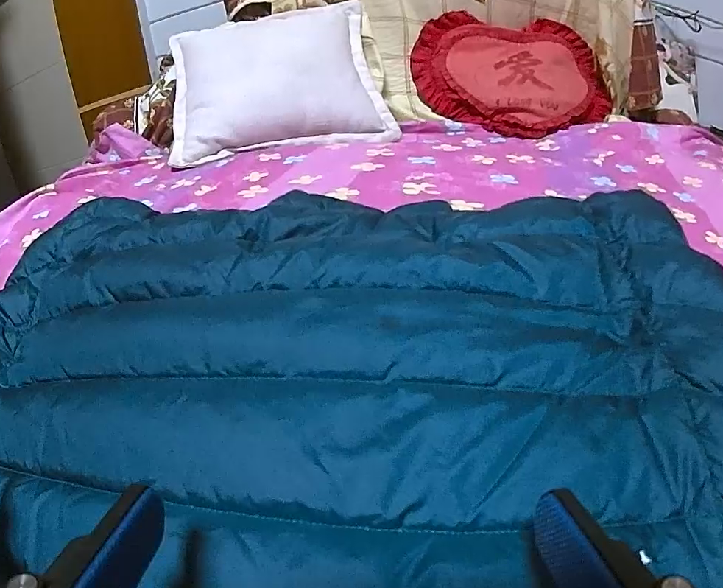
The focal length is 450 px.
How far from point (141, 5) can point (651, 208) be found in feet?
4.592

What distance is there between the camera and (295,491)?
0.129m

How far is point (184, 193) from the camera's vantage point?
620 millimetres

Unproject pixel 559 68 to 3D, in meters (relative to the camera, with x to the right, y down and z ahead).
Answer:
(0.444, -0.525, 0.861)

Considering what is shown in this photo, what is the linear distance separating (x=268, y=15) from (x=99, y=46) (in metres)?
0.684

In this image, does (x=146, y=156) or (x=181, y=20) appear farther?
(x=181, y=20)

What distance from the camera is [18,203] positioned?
0.644 m

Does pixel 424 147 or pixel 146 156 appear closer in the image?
pixel 424 147

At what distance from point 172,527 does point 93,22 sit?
153.6cm

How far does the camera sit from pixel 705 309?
0.578 ft

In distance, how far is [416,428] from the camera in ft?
0.471

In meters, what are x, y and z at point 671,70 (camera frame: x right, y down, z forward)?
(0.793, -0.613, 0.857)

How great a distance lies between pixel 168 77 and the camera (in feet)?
3.045

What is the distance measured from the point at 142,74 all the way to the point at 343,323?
4.443 ft

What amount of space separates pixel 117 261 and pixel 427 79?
883 millimetres

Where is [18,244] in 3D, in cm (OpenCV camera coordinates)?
(-54.9, -10.3, 57.2)

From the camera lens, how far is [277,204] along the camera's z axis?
0.914ft

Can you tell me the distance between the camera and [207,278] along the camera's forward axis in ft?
0.708

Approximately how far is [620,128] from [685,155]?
0.158 m

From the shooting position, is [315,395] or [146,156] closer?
[315,395]

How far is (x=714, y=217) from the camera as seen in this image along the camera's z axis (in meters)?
0.472

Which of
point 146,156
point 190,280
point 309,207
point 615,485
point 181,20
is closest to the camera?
point 615,485

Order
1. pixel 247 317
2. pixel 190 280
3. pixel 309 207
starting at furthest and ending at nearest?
pixel 309 207
pixel 190 280
pixel 247 317
